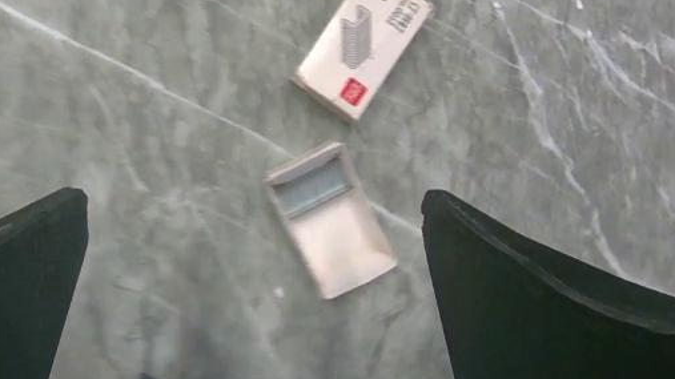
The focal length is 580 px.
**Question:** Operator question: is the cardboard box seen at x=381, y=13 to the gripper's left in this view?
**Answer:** No.

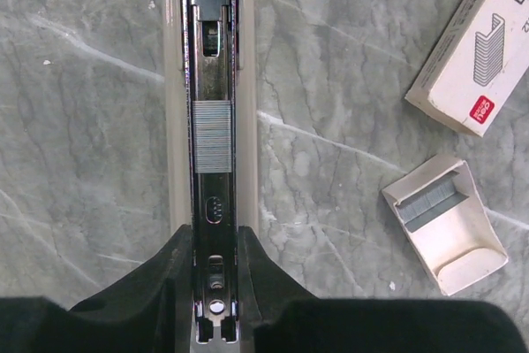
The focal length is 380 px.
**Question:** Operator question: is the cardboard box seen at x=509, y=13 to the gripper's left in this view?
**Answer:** No.

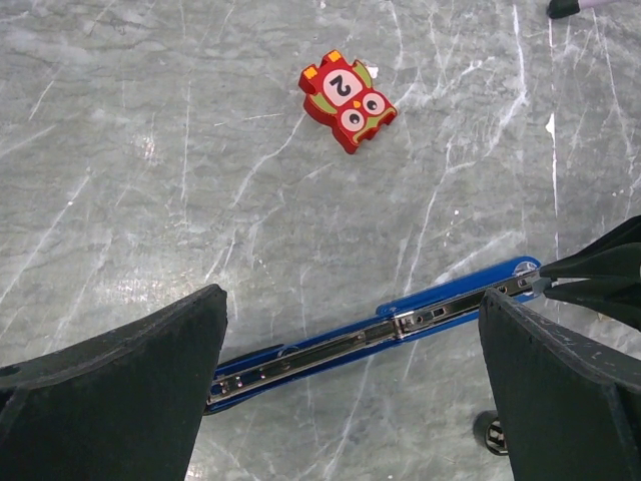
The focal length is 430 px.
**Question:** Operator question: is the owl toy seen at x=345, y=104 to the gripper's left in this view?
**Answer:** Yes.

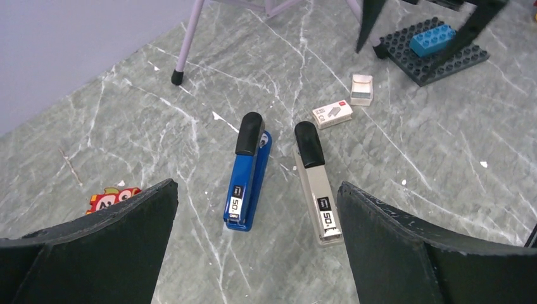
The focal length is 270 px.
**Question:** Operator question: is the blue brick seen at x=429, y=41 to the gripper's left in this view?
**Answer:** No.

